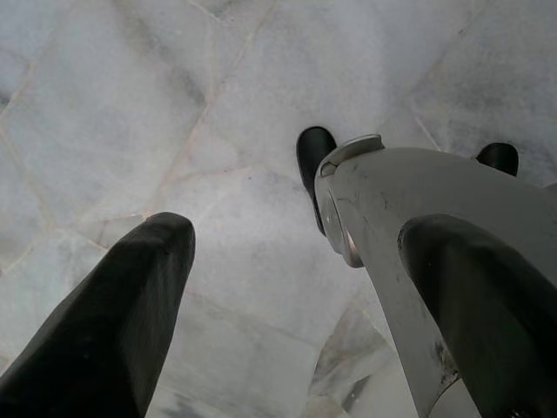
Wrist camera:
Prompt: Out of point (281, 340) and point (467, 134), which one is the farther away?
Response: point (281, 340)

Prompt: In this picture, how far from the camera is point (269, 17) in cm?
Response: 55.1

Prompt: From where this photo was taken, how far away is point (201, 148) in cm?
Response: 60.2

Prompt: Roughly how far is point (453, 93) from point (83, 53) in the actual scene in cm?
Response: 60.7

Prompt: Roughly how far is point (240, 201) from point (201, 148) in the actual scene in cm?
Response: 11.3

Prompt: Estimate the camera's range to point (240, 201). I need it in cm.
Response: 62.3

